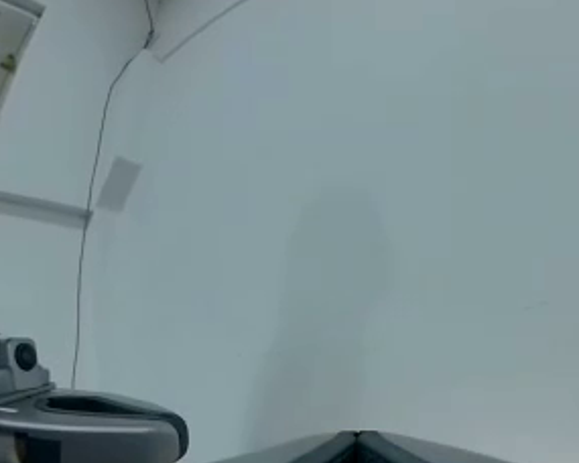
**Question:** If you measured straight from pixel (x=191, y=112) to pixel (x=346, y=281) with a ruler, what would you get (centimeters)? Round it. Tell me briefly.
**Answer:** Around 76 centimetres.

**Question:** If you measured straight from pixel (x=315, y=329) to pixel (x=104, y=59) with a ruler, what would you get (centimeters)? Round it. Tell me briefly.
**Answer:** Around 134 centimetres.

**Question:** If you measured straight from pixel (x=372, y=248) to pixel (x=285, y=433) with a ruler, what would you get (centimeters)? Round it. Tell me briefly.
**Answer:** Around 44 centimetres.

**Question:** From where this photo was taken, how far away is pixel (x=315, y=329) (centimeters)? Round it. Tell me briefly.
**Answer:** Looks like 59 centimetres.

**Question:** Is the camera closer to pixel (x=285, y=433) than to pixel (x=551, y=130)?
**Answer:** No.

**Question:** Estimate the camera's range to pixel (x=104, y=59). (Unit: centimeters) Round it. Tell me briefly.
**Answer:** 115 centimetres.

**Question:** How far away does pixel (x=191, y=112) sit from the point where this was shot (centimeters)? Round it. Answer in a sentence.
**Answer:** It's 99 centimetres away.

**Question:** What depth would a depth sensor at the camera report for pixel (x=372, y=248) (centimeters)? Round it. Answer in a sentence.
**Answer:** That's 55 centimetres.

